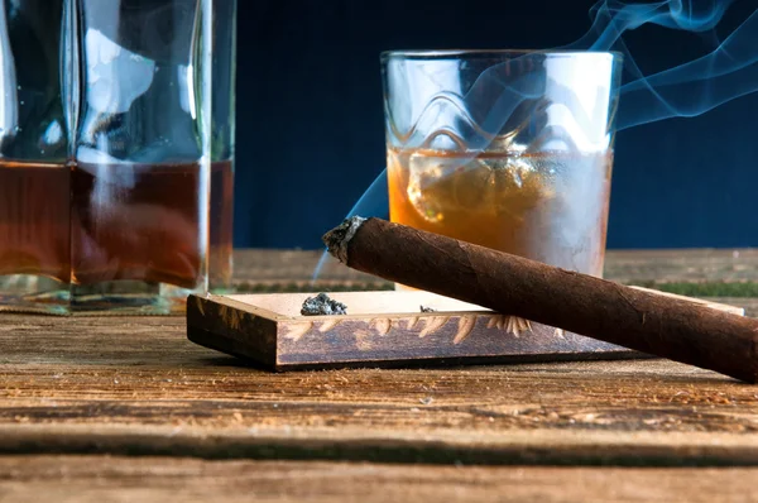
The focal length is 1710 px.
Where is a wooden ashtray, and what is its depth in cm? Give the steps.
Pixel: (380, 333)
Edges: (187, 325), (740, 314)
Apparent size = sqrt((740 - 187)^2 + (325 - 314)^2) = 553 px
True size: about 17.1 cm
Distance = focal length * true size / apparent size = 1710 * 17.1 / 553 = 52.9 cm
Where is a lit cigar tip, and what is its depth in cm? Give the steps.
Pixel: (342, 236)
Edges: (331, 253), (356, 216)
Apparent size = sqrt((356 - 331)^2 + (253 - 216)^2) = 45 px
True size: about 1.4 cm
Distance = focal length * true size / apparent size = 1710 * 1.4 / 45 = 53.2 cm
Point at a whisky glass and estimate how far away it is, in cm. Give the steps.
Pixel: (503, 149)
Edges: (384, 96), (609, 195)
Apparent size = sqrt((609 - 384)^2 + (195 - 96)^2) = 246 px
True size: about 8.6 cm
Distance = focal length * true size / apparent size = 1710 * 8.6 / 246 = 59.8 cm
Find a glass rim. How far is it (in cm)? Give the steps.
Pixel: (490, 52)
Edges: (379, 54), (622, 54)
Apparent size = 622 - 379 = 243 px
True size: about 8.6 cm
Distance = focal length * true size / apparent size = 1710 * 8.6 / 243 = 60.5 cm
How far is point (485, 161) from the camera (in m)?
0.60
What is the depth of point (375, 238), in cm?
53.3
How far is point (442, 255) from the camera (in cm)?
53.1
